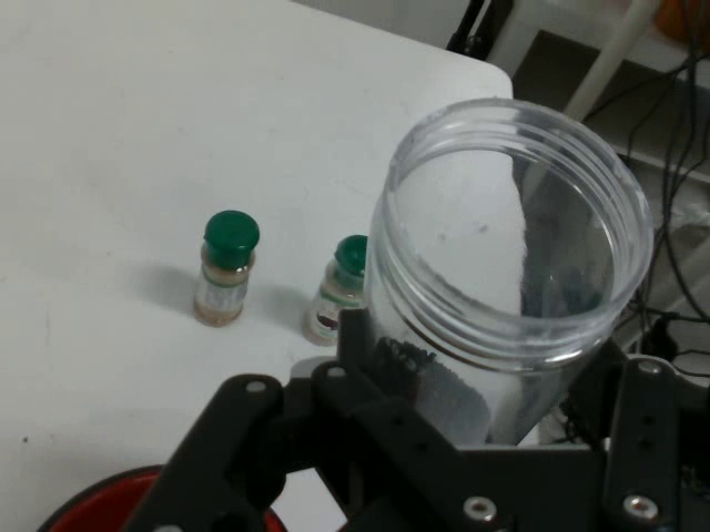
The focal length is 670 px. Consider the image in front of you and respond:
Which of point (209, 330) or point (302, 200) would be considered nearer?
point (209, 330)

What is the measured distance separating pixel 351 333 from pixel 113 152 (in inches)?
18.96

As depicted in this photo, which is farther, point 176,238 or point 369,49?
point 369,49

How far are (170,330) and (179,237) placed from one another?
8.9 cm

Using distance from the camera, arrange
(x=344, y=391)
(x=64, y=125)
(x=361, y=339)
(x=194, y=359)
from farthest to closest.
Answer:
(x=64, y=125), (x=194, y=359), (x=361, y=339), (x=344, y=391)

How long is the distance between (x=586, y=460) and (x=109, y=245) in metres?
0.49

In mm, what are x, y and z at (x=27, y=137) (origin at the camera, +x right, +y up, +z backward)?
(-280, 109, -577)

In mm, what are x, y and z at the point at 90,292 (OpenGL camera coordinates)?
(-201, -20, -511)

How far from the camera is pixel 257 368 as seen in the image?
0.51m

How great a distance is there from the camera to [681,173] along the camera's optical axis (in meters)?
1.35

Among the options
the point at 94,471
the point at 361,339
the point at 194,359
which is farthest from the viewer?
the point at 194,359

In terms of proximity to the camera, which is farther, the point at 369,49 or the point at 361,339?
the point at 369,49

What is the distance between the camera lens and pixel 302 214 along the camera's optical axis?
2.000 feet

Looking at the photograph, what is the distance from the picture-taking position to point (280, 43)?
0.74 m

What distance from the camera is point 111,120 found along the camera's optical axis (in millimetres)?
614

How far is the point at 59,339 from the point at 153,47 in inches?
13.39

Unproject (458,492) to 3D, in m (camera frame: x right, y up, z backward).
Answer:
(0.015, -0.033, -0.098)

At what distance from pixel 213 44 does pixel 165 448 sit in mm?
437

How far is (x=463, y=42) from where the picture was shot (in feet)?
3.09

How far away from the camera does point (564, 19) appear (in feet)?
3.74

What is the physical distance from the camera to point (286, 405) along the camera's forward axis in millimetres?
144

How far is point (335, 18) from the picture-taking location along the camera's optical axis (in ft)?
2.60

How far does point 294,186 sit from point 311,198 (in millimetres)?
20
